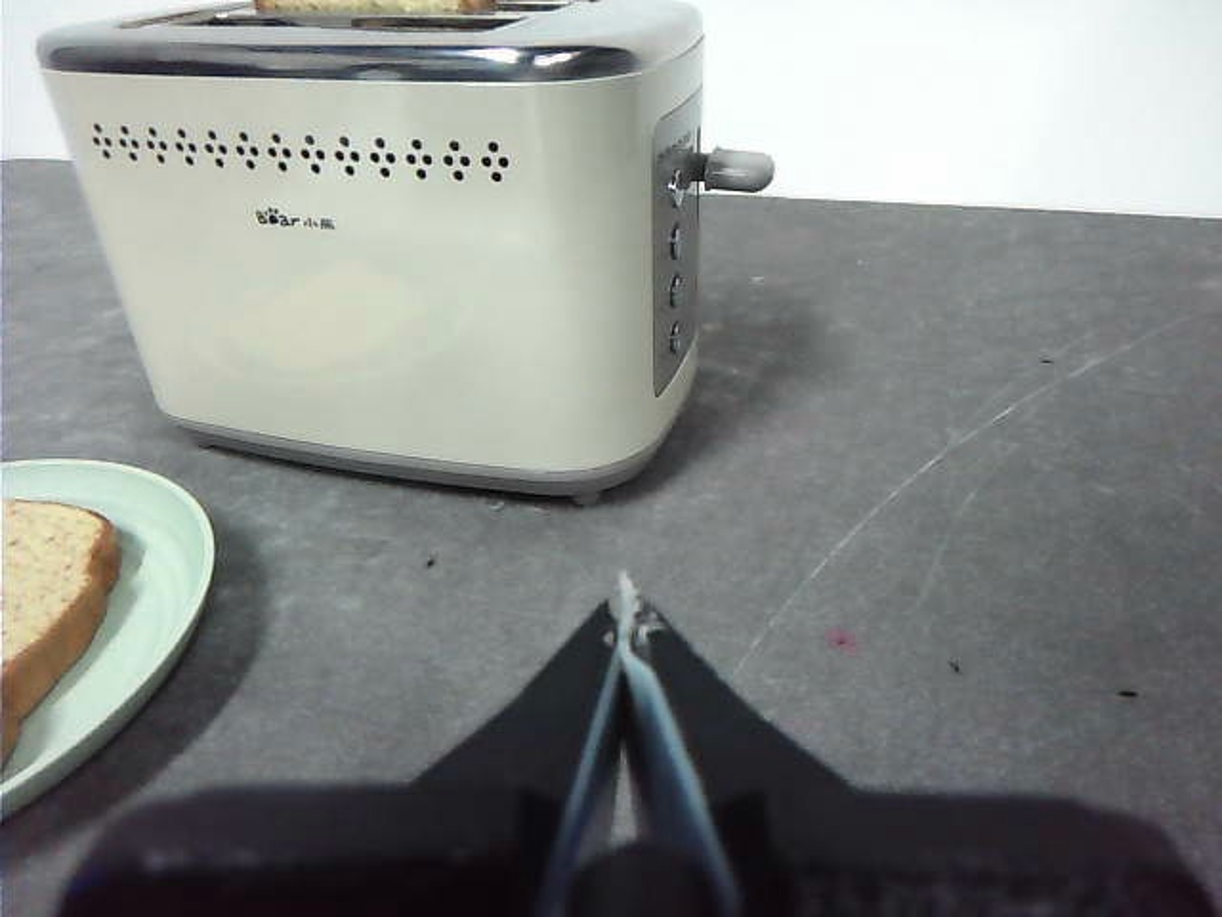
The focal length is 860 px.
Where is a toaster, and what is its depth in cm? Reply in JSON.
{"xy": [401, 239], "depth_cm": 30.4}
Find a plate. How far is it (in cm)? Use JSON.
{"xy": [163, 526], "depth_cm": 33.3}
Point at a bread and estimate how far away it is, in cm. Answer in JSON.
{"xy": [62, 549], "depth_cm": 31.4}
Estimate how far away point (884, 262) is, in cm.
60.6
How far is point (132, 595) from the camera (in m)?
0.315
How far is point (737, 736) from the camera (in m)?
0.089
